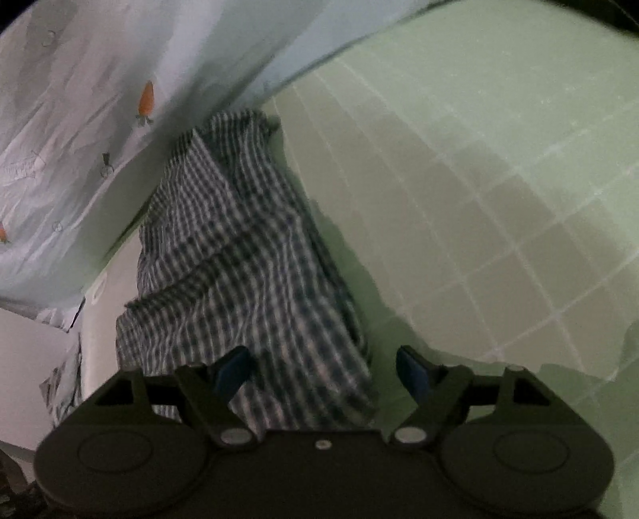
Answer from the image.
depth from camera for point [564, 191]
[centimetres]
13.9
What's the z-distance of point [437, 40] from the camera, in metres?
0.264
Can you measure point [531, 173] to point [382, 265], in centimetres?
12.2
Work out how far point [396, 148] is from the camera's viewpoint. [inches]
8.8
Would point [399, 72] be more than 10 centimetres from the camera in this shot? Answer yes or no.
yes
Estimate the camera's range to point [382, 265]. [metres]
0.187
